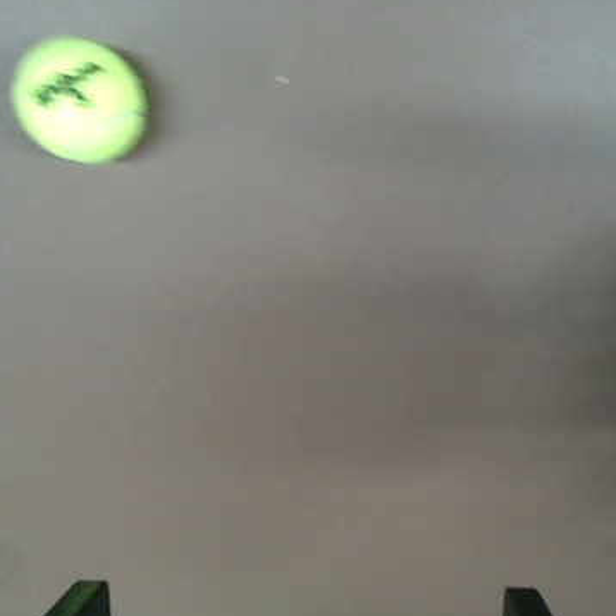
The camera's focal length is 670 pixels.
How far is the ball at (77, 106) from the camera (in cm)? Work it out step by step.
Real size ≈ 6.7 cm
Endpoints: (65, 156), (94, 41)
Apparent size = √((94 - 65)² + (156 - 41)²) = 119 px
Depth = focal length × real size / apparent size = 670 × 6.7 / 119 = 37.7 cm
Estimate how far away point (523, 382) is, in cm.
56.0
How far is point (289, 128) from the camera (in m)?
0.45
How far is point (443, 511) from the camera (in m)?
0.60
